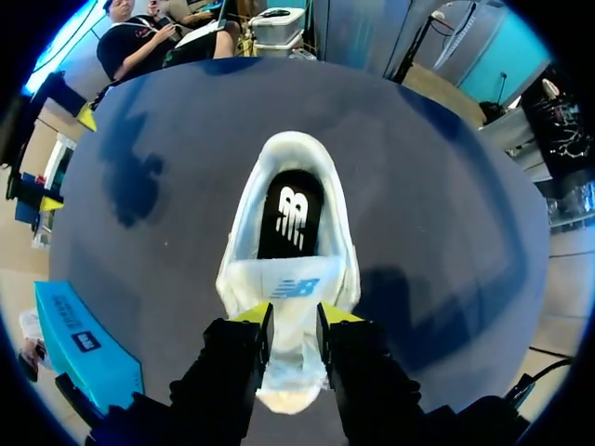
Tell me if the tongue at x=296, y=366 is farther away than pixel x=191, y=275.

no

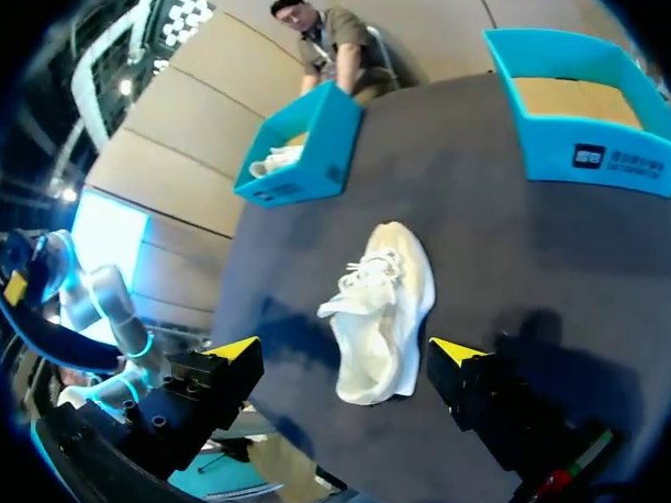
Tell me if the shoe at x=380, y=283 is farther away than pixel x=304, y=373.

no

